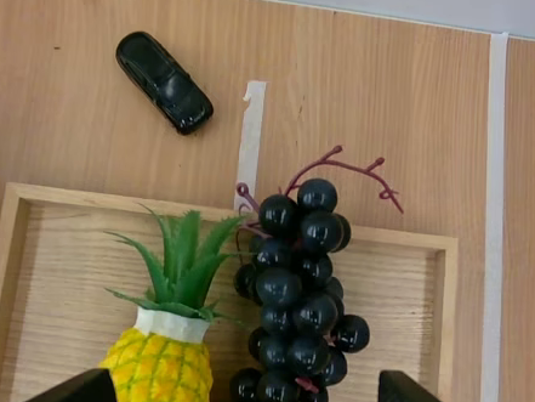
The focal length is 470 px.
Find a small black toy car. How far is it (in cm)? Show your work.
Pixel: (144, 60)
Opposite edges: (124, 37), (202, 123)
Span in the image = sqrt((202 - 124)^2 + (123 - 37)^2) = 116 px
Actual span ≈ 6.8 cm
Depth = focal length * actual span / span in the image = 470 * 6.8 / 116 = 27.6 cm
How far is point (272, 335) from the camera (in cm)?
23.8
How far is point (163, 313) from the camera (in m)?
0.23
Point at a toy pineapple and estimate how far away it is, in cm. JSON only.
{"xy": [158, 363], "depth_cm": 21.8}
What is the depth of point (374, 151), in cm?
30.9
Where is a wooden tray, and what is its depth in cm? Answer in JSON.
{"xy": [50, 323], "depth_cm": 26.8}
